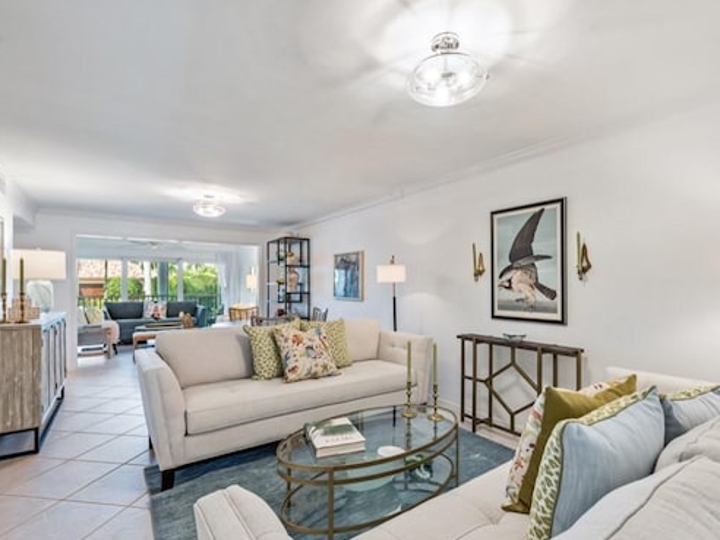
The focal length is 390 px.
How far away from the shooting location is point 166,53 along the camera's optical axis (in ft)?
6.20

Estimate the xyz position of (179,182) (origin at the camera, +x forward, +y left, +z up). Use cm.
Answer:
(414, 185, 90)

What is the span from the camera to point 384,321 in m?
4.71

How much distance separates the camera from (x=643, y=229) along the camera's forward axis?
2.35 m

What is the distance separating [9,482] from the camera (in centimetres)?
246

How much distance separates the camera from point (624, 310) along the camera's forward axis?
2.44m

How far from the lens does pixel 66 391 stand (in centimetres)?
461

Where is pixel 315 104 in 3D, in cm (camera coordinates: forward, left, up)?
(235, 26, 98)

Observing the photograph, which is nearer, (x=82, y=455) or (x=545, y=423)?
(x=545, y=423)

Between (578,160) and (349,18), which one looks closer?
(349,18)

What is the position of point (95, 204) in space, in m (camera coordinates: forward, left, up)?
(5.29, 3.44, 0.85)

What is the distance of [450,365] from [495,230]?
1365 mm

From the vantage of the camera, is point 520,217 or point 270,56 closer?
point 270,56

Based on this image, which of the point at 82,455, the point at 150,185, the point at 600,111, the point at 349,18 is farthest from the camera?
the point at 150,185

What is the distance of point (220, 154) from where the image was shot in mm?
3289

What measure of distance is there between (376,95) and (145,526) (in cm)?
259

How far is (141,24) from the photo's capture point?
5.52 feet

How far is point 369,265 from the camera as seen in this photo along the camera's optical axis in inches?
197

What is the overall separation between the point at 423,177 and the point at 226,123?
6.26ft

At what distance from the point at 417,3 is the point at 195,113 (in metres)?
1.62

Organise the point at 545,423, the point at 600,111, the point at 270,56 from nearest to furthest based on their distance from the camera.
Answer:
1. the point at 545,423
2. the point at 270,56
3. the point at 600,111

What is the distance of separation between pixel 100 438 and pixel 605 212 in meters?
4.15

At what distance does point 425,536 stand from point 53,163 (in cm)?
420
